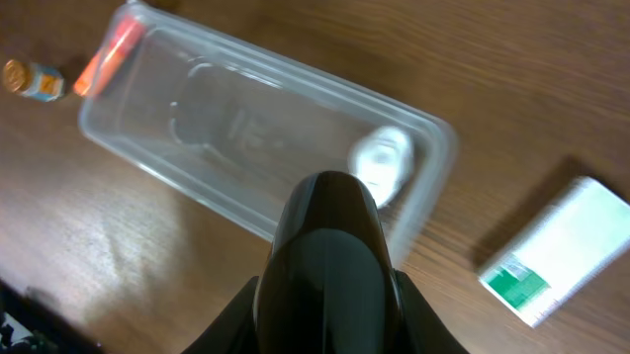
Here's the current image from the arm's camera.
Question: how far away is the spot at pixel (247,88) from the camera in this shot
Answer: Approximately 369 millimeters.

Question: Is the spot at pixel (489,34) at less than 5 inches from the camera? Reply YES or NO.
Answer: NO.

